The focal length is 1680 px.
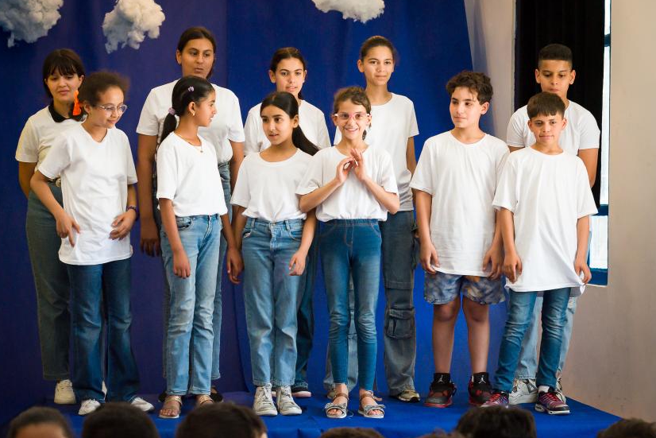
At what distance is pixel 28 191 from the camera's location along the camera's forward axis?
6764mm

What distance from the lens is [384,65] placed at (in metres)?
7.02

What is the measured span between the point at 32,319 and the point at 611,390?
2896 millimetres

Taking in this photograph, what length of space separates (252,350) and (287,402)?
0.24 meters

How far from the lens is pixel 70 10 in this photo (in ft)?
27.4

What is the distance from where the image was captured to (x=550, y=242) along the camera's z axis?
639 cm

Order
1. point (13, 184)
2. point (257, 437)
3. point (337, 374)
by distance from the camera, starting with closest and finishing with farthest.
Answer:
point (257, 437), point (337, 374), point (13, 184)

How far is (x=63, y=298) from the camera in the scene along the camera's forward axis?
653 centimetres

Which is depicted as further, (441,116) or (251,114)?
(441,116)

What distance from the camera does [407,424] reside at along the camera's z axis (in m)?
5.98

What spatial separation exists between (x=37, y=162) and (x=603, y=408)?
277 centimetres

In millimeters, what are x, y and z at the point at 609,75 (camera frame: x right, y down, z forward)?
(1260, -644, 7526)

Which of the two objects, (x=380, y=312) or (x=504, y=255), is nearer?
(x=504, y=255)

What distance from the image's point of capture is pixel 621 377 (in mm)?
7306

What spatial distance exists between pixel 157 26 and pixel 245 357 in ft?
5.76

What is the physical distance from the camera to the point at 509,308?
650 centimetres

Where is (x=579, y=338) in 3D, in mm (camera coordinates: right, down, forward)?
(1203, 570, 8036)

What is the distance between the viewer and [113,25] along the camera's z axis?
8.33 meters

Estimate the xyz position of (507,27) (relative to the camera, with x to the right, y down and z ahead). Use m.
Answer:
(0.96, -1.02, 8.97)

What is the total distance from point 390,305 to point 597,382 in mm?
1346

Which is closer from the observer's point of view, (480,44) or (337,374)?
(337,374)

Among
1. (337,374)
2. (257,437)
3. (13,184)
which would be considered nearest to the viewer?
(257,437)

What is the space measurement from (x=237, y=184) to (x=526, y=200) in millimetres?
1105
